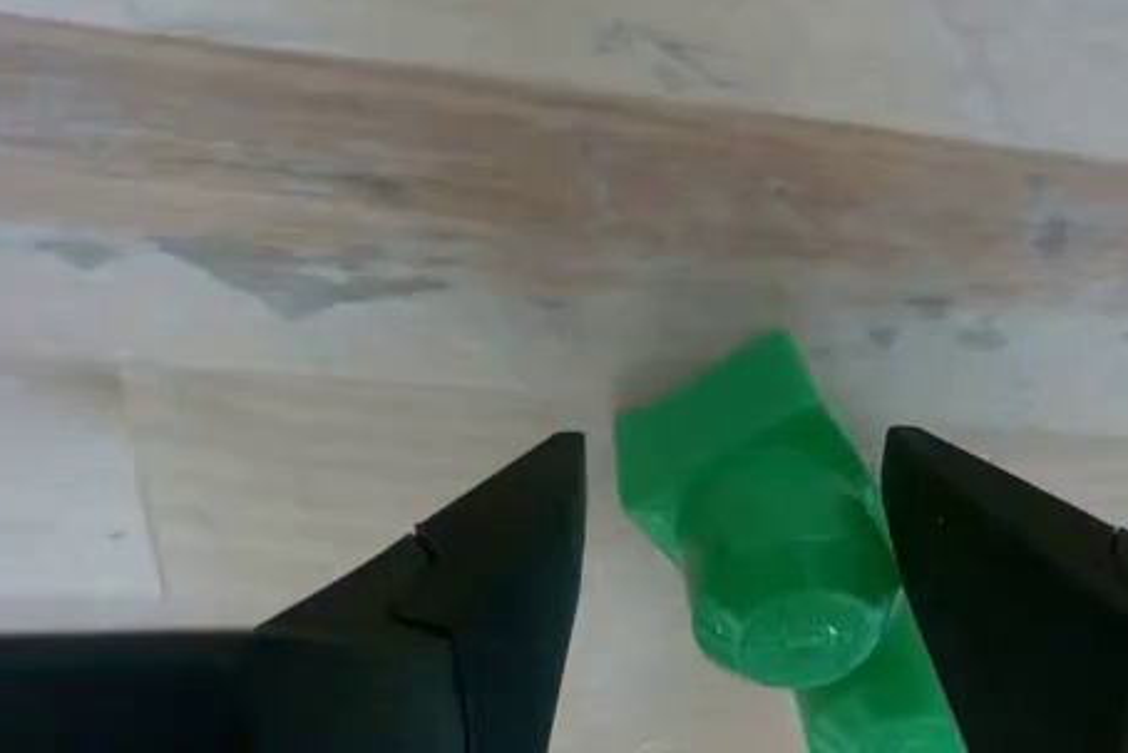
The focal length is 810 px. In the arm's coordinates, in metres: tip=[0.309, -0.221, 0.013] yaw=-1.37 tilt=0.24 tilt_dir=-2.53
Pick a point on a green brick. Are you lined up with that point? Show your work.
Green brick: at (773, 543)
Spot straight below the gripper: (731, 453)
Offset right in the picture ≈ 0.003 m
Offset up in the picture ≈ -0.001 m
Picture right, in the arm's axes = (cos(yaw), sin(yaw)) = (cos(-1.37), sin(-1.37)) = (0.199, -0.980)
Picture up, in the arm's axes = (-sin(yaw), cos(yaw)) = (0.980, 0.199)
Move = offset right × picture right + offset up × picture up = 0.003 × (0.199, -0.980) + (-0.001) × (0.980, 0.199) = (0.000, -0.003) m
Target = tip + move = (0.309, -0.221) + (0.000, -0.003) = (0.309, -0.224) m
Distance to move = √(0.000² + (-0.003)²) = 0.003 m
Lined up (within 0.02 m)? 0.003 < 0.02, so yes
